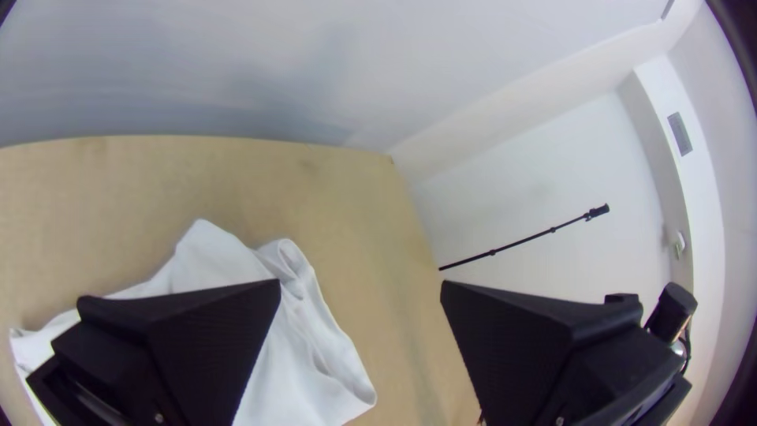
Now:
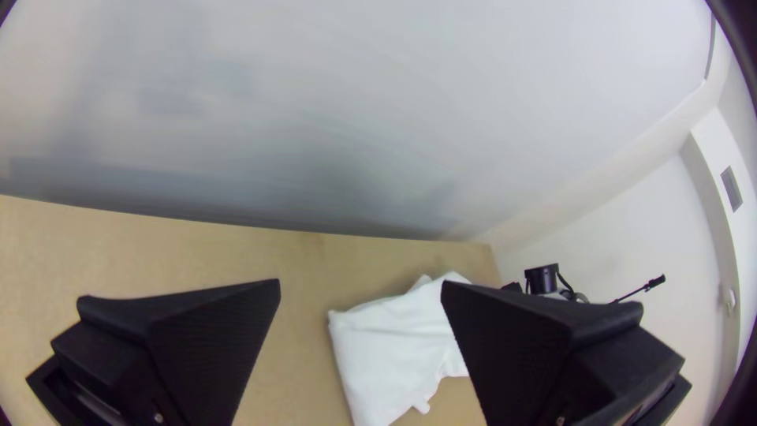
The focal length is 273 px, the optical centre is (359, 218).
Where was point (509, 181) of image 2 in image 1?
[412, 73]
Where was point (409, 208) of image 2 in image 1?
[274, 110]
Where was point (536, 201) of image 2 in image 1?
[450, 111]
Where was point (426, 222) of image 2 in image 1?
[306, 133]
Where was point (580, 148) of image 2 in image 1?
[508, 42]
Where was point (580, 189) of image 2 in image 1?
[504, 104]
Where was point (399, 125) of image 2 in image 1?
out of view
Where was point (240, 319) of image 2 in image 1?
on the gripper
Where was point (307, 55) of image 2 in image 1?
out of view
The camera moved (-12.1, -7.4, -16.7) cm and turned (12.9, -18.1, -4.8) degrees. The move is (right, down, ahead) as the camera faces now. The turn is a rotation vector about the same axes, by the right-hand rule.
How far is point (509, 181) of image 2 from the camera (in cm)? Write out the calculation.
Same point in image 1: (412, 73)
Lens distortion: too large to triangulate
Depth: about 68.5 cm
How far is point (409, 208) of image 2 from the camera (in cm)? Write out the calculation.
Same point in image 1: (274, 110)
Lens distortion: too large to triangulate
Depth: about 71.0 cm
